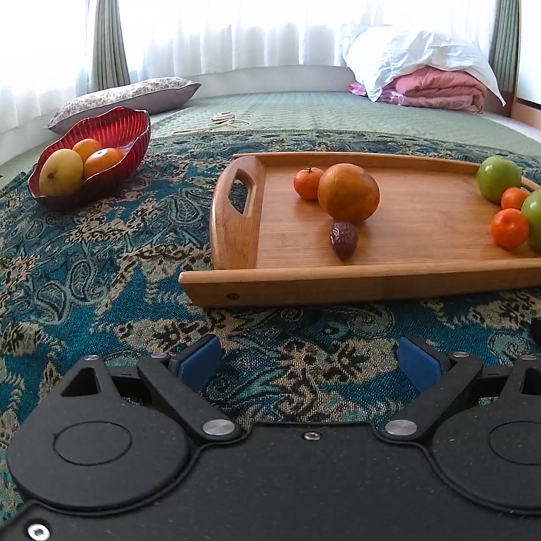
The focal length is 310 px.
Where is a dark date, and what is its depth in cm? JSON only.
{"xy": [343, 240], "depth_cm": 21.2}
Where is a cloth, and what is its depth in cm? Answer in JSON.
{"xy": [106, 270], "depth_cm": 21.6}
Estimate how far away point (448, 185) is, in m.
0.356
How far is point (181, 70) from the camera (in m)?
1.332
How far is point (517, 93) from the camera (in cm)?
126.8
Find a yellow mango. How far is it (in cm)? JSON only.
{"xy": [61, 172], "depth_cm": 28.7}
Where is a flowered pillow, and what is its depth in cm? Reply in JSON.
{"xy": [122, 98], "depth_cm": 95.4}
